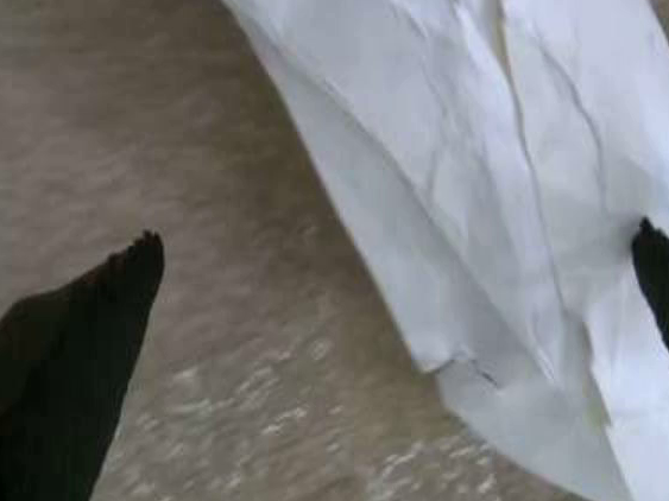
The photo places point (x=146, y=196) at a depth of 0.168 m.
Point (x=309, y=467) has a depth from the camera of 0.181 m.
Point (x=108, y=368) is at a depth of 0.100 m.
